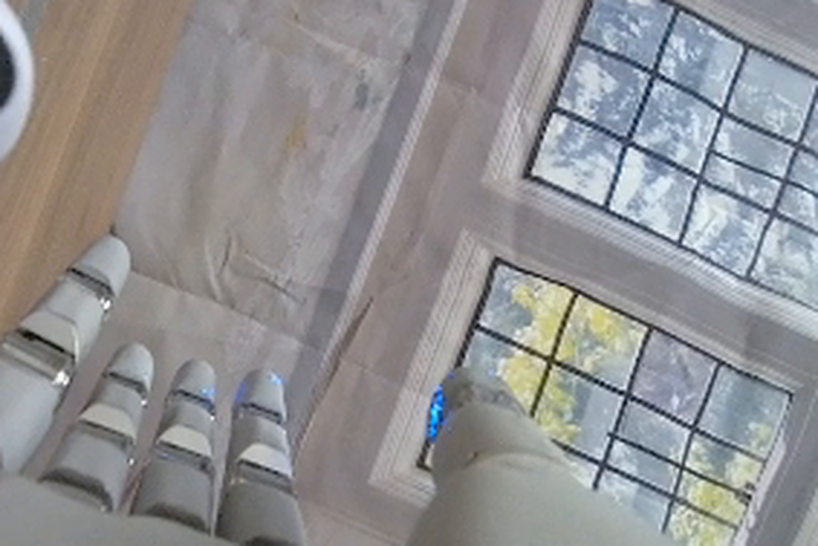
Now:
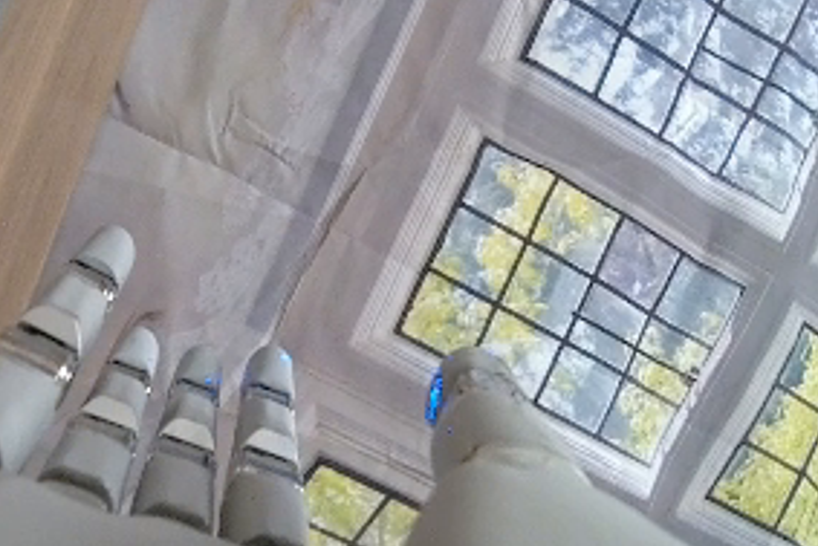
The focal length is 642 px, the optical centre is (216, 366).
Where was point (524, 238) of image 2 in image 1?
[547, 357]
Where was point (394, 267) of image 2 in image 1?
[411, 396]
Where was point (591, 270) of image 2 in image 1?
[623, 386]
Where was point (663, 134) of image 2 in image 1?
[682, 241]
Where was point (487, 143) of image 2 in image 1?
[497, 262]
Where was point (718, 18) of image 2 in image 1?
[725, 122]
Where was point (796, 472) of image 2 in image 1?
out of view
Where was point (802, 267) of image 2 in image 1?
out of view
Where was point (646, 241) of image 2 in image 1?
[678, 352]
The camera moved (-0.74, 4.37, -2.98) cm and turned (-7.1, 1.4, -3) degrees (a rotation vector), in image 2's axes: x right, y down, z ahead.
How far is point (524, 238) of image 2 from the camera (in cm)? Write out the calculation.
In image 1: (547, 357)
Lens distortion: small, but non-square pixels can throw off triangulation
Depth ≈ 53.6 cm
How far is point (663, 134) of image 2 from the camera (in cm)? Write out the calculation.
In image 1: (682, 241)
Lens distortion: small, but non-square pixels can throw off triangulation
Depth ≈ 53.7 cm
